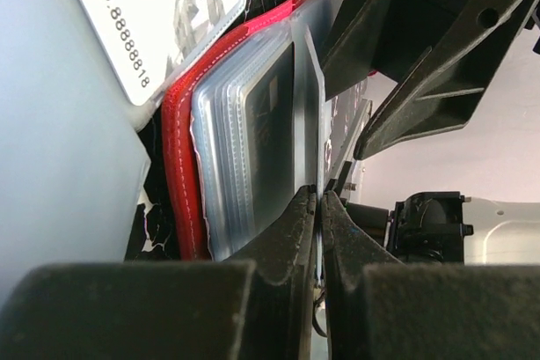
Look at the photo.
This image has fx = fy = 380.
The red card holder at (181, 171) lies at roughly 9.9 cm from the camera.
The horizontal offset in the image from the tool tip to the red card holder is 3.5 cm to the left.
